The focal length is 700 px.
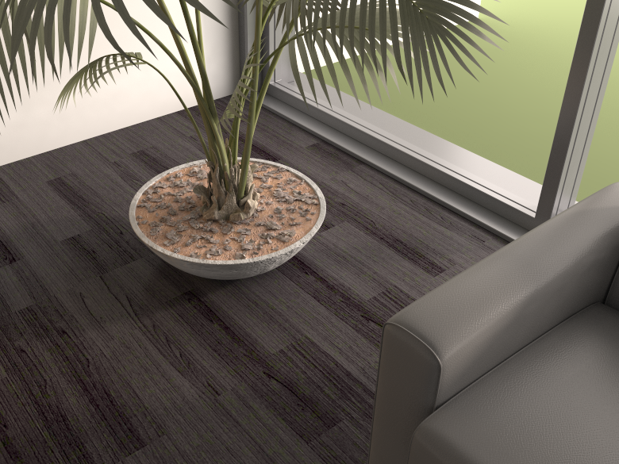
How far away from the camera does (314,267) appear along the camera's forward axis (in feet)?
7.47

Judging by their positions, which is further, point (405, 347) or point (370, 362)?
point (370, 362)

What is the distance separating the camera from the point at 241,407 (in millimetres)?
1799

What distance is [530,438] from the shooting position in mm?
1231

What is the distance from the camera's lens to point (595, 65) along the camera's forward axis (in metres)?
2.08

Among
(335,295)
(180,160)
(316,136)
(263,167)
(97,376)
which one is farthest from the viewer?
(316,136)

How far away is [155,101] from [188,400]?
5.54ft

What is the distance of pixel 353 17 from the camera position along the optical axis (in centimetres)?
145

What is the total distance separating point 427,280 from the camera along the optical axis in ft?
7.36

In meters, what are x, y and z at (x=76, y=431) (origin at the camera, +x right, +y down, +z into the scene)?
(-0.57, 0.49, 1.72)

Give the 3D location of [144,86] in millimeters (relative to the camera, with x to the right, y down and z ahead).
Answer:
(-726, -637, 3032)

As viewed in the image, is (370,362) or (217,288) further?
(217,288)

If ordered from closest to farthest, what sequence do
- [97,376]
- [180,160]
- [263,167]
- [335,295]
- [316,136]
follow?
[97,376] < [335,295] < [263,167] < [180,160] < [316,136]

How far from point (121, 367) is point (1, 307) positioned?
0.47 m

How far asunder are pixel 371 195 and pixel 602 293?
3.78 feet

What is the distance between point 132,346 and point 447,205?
1248mm

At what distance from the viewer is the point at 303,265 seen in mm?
2286

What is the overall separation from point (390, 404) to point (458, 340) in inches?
8.2

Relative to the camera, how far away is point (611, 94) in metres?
3.47

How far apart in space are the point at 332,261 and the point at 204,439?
0.79 meters

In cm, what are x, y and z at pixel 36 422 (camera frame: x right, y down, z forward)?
(-68, 47, 174)

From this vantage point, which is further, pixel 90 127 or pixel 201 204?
pixel 90 127

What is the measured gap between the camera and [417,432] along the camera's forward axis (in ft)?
4.13
